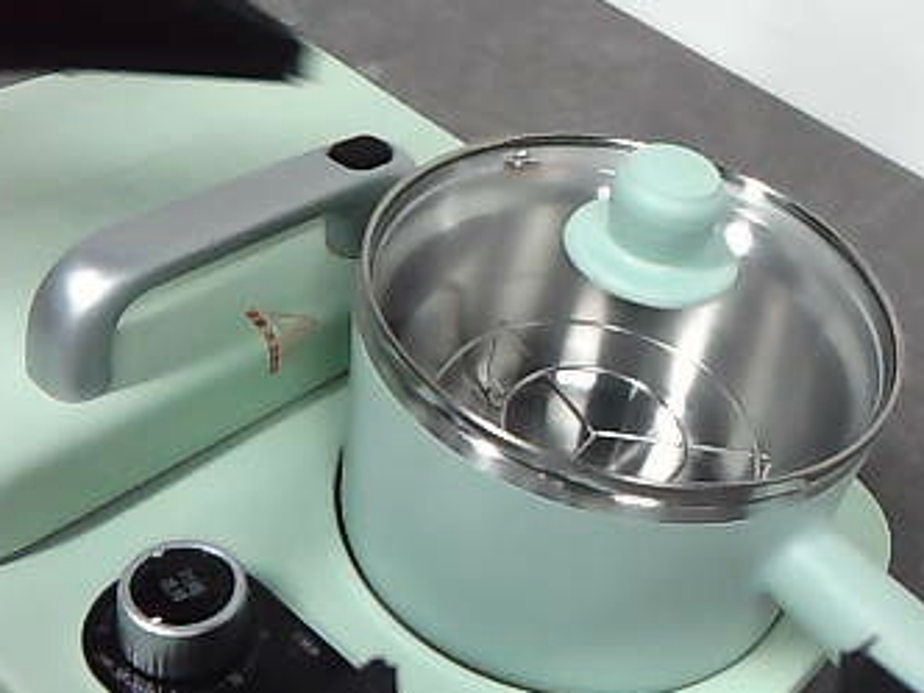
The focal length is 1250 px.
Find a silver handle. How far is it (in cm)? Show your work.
Pixel: (343, 179)
Edges: (26, 352), (398, 150)
Apparent size = √((398 - 26)² + (352 - 150)²) = 423 px
True size ≈ 13.3 cm
Depth = focal length × true size / apparent size = 1250 × 13.3 / 423 = 39.3 cm
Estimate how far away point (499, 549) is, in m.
0.330
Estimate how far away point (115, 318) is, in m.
0.350
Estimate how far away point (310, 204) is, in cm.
38.7
